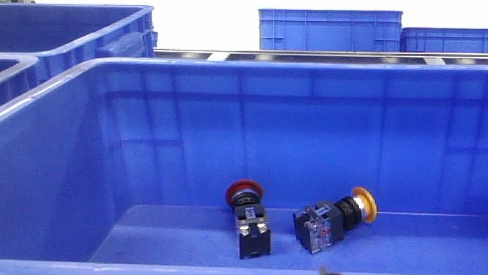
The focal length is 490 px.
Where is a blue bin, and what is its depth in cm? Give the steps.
Position in the image: (294, 30)
Edge pixels: (260, 29), (400, 31)
Size in pixels = √((400 − 260)² + (31 − 29)²) = 140 px
Real size ≈ 42.1 cm
Distance = focal length × real size ÷ size in pixels = 490 × 42.1 ÷ 140 = 147.3 cm
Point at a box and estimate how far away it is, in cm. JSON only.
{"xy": [417, 40], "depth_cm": 179.1}
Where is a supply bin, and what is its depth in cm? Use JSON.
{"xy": [81, 41], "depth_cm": 54.8}
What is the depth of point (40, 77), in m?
0.480
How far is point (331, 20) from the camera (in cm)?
146.6
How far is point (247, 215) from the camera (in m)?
0.460
